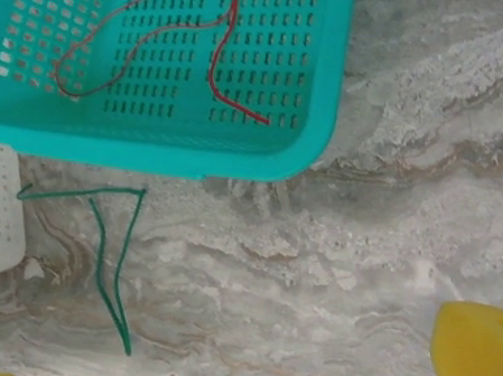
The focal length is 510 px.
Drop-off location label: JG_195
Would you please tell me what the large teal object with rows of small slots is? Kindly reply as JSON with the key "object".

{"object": "plastic basket"}

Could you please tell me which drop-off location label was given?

The drop-off location label is JG_195.

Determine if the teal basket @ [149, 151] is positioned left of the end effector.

yep

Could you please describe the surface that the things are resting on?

They are resting on a grey surface with a marble-like pattern of brownish and whitish streaks.

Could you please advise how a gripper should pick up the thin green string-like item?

Pinch it gently near one of its bends and lift slowly so that it doesn't slip or snag.

